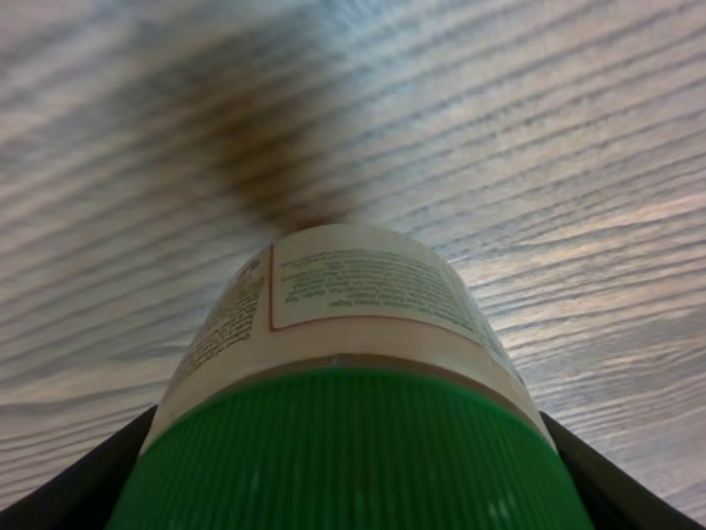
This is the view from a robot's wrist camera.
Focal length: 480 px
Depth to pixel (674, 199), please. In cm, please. 18.2
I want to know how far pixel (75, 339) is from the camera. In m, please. 0.170
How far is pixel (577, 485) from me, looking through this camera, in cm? 6.7
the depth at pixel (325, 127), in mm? 154
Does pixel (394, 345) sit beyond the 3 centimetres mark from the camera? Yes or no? yes
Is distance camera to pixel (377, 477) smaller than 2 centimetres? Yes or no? no
